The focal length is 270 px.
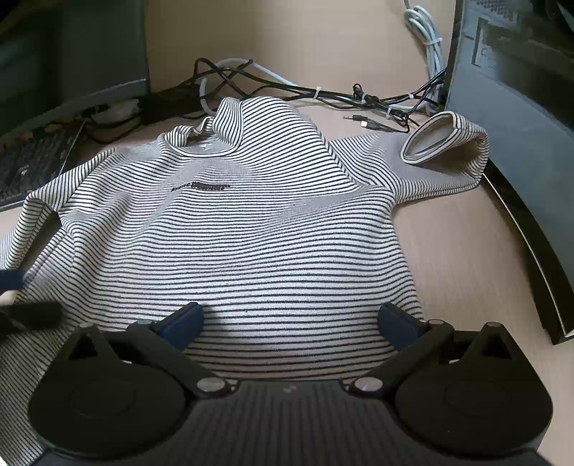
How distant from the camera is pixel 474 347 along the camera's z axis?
0.064 meters

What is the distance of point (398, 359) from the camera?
2.61 inches

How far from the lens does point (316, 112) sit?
358mm

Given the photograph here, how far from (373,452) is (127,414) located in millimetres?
49

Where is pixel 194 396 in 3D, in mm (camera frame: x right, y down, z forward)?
(-22, 36, 51)

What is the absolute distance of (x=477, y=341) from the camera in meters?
0.067

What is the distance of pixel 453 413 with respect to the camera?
0.040m

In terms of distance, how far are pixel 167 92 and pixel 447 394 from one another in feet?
1.547

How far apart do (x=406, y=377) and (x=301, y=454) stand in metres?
0.037

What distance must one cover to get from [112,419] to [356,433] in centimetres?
4.9

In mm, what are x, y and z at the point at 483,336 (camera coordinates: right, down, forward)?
(64, 32, 68)

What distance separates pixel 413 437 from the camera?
0.120 feet

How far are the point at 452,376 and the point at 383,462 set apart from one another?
32mm

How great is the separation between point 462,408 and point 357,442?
25 mm

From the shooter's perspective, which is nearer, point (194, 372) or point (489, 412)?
point (489, 412)

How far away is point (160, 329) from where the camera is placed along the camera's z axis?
0.084 m

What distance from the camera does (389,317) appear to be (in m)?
0.111

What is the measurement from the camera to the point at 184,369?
6.1 centimetres

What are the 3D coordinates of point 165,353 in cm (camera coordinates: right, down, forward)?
(-3.6, 3.3, 6.6)
